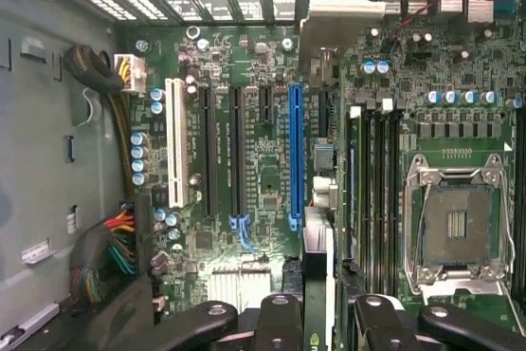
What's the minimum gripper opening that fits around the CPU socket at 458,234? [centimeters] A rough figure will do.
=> The CPU socket at 458,234: about 8 cm.
